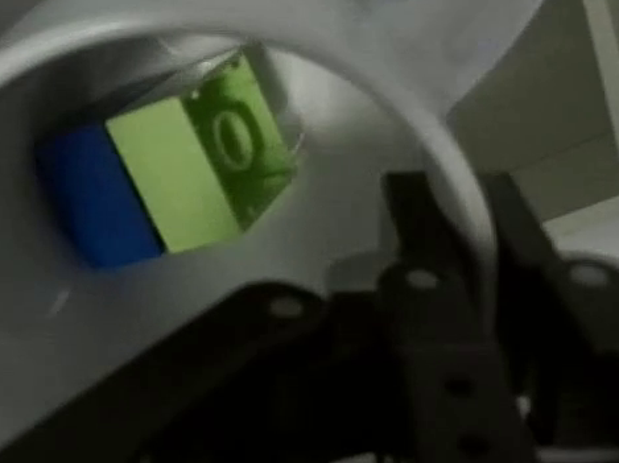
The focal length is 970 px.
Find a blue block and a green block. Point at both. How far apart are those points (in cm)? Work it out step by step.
Blue block: at (82, 170), depth ≈ 20.3 cm
Green block: at (198, 144), depth ≈ 19.6 cm
Gap across the image ≈ 2.5 cm
Depth gap = 20.3 - 19.6 = 0.7 cm
Total distance = sqrt(gap across the image^2 + depth gap^2) = sqrt(2.5^2 + 0.7^2) = 2.6 cm
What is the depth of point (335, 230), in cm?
21.9
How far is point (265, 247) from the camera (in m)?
0.225
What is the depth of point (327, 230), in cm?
22.0
